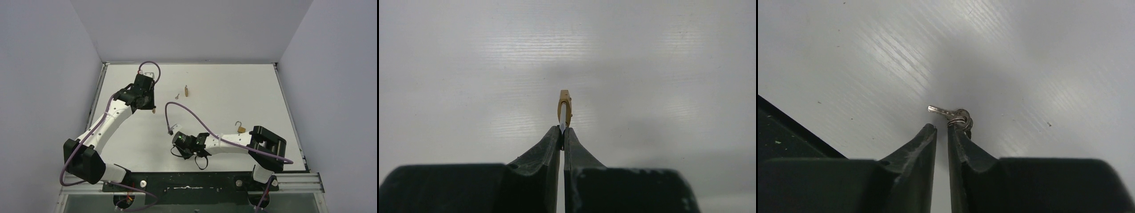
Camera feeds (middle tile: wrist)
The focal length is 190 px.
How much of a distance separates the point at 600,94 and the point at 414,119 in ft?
0.97

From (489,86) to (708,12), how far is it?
0.35 m

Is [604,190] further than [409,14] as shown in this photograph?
No

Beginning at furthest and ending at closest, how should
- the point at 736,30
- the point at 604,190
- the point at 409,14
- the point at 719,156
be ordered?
the point at 719,156 > the point at 736,30 > the point at 409,14 > the point at 604,190

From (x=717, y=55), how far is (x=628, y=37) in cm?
14.8

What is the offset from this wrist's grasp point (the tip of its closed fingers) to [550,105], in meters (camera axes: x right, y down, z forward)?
(-0.027, -0.021, 0.158)

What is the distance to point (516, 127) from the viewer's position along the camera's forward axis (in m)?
0.31

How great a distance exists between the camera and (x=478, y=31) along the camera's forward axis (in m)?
0.28

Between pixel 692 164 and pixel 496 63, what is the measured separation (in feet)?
1.24

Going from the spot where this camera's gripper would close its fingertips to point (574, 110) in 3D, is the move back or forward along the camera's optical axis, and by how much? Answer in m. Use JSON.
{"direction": "forward", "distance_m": 0.162}

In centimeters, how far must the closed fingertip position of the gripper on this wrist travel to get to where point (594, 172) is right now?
11.7

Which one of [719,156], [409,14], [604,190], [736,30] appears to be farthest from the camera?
[719,156]

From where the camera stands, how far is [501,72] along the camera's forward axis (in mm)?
292

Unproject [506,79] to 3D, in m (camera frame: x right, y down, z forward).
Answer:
(-0.097, -0.044, 0.294)

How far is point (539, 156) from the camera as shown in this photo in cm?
8.8

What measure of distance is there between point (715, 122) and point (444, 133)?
1.491 feet

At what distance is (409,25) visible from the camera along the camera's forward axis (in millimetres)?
270

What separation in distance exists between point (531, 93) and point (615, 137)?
158mm

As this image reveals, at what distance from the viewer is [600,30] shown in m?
0.28

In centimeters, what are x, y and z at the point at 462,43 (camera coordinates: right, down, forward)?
(-15.7, -9.5, 27.9)

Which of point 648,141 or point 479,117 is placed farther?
point 648,141

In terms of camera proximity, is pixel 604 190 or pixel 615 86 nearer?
pixel 604 190

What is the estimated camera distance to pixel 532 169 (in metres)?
0.07

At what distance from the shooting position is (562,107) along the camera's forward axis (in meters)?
0.17

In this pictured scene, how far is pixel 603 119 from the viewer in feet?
1.04

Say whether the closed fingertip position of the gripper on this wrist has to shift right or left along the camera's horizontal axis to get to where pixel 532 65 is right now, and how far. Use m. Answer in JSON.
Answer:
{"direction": "left", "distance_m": 0.051}

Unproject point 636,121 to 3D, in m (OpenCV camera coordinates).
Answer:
(0.110, 0.021, 0.321)
